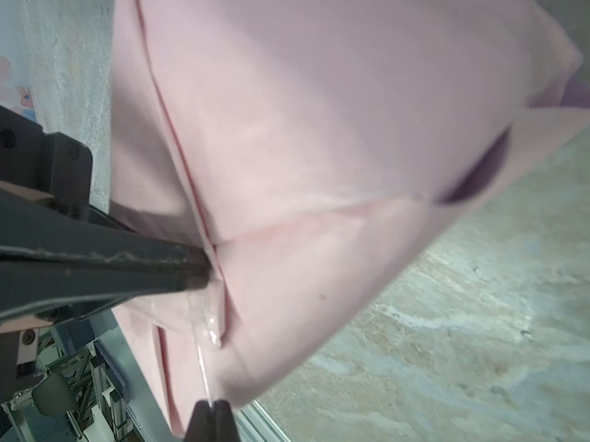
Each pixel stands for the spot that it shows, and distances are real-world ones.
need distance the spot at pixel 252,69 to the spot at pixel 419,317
Roughly 18.2 cm
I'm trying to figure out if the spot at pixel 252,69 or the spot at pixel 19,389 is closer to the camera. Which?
The spot at pixel 252,69
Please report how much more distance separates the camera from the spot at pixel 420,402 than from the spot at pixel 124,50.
Roughly 14.9 cm
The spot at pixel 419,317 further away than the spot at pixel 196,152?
Yep
